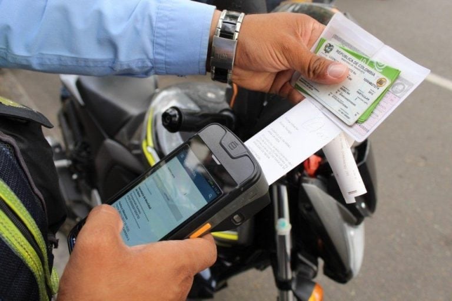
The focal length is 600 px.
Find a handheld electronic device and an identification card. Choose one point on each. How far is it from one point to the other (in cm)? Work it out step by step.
Handheld electronic device: at (191, 191), depth ≈ 56.9 cm
Identification card: at (352, 87), depth ≈ 58.0 cm
Offset across the image ≈ 18.4 cm
Depth offset = 58.0 − 56.9 = 1.1 cm
Distance = √(offset across the image² + depth offset²) = √(18.4² + 1.1²) = 18.4 cm
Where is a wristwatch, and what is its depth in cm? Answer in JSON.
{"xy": [225, 45], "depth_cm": 63.2}
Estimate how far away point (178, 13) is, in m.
0.632
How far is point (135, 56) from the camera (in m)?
0.645
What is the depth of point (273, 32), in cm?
62.5
